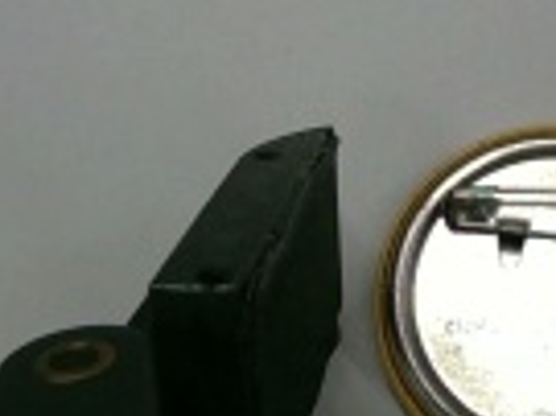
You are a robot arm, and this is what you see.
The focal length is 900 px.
What distance is the pin badge at (553,306) from the camera at? I need it in inches. (Use "null" if it's out of view.)
Answer:
4.0
Checking: how far is the point at (356,364) from the point at (207,405)? I need it in inches.
Answer:
1.7
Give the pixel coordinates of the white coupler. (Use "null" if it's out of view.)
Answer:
null
How far back from the lens is the point at (471,162)? I need it in inches.
Answer:
4.4
